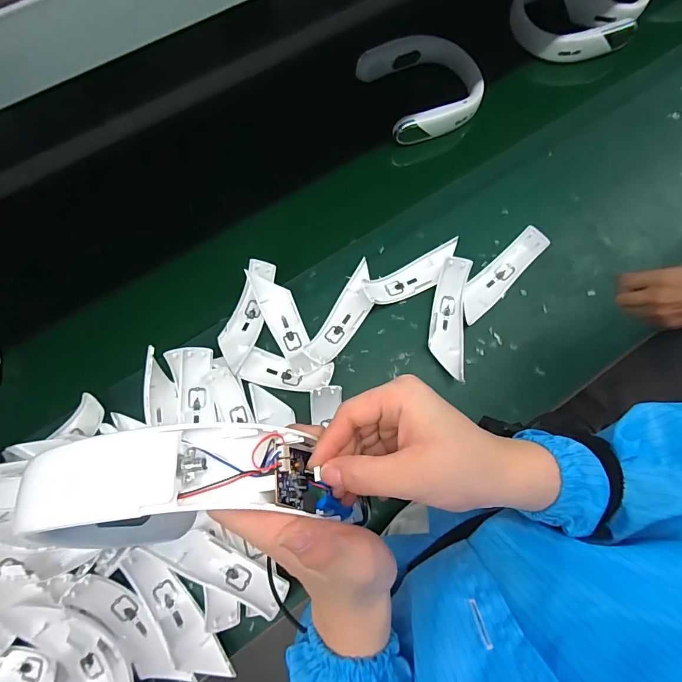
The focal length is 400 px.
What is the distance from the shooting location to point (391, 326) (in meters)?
0.62

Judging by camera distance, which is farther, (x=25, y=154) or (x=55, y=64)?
(x=25, y=154)

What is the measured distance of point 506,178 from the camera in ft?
2.30

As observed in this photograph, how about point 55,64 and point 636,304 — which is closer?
point 55,64

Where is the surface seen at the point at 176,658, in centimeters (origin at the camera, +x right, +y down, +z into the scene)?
(-19.3, 37.4, 46.8)

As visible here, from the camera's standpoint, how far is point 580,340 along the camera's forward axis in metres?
0.62

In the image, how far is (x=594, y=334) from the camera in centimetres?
61.6

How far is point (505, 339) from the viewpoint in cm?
61.6

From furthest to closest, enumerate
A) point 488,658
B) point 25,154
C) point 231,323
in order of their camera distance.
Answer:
point 25,154, point 231,323, point 488,658

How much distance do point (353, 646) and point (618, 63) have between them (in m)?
1.13

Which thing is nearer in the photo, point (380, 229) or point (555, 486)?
point (555, 486)

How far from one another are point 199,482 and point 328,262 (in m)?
0.49

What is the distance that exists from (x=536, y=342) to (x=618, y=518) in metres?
0.42

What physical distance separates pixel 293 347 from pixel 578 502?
0.44 metres

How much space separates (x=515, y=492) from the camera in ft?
0.73

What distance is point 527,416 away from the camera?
57.6 cm

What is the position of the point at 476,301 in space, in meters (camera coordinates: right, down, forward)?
(0.212, -0.061, 0.620)

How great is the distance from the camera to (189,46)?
1.29m

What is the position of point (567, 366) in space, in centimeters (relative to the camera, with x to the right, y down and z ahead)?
(34.3, 3.9, 60.2)

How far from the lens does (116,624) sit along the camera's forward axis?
0.49 metres

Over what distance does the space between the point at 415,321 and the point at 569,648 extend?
0.46 meters

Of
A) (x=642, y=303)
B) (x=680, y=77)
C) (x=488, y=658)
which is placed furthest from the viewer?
(x=680, y=77)

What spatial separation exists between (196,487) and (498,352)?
0.52m
